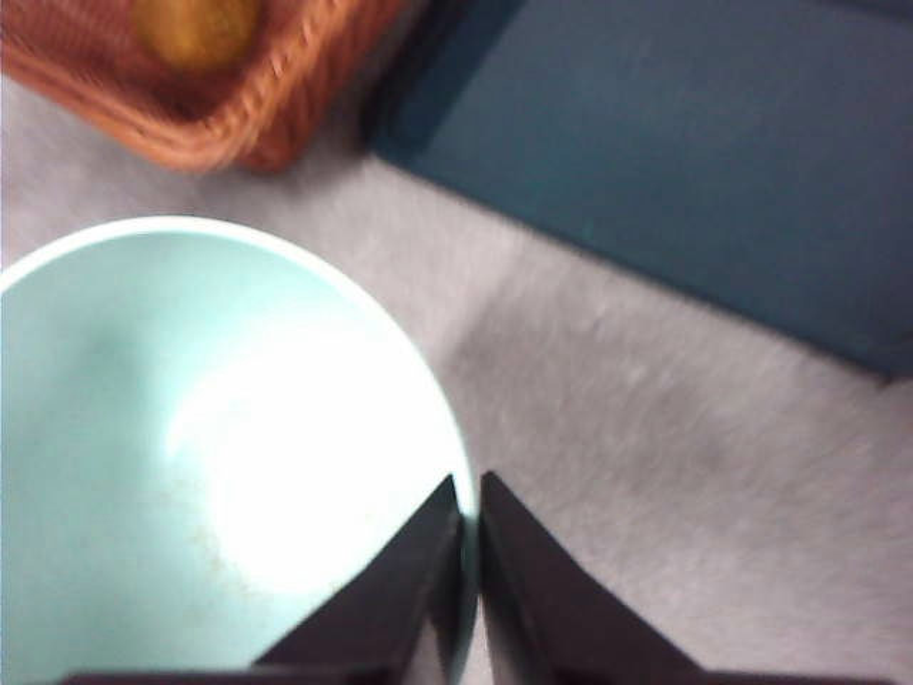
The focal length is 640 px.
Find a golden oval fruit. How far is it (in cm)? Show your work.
Pixel: (201, 29)
Opposite edges: (137, 39), (251, 39)
Span in the image = 251 − 137 = 114 px
Actual span ≈ 5.6 cm
Depth = focal length × actual span ÷ span in the image = 640 × 5.6 ÷ 114 = 31.4 cm
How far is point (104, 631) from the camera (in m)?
0.146
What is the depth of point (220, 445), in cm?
16.1
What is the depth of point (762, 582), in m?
0.222
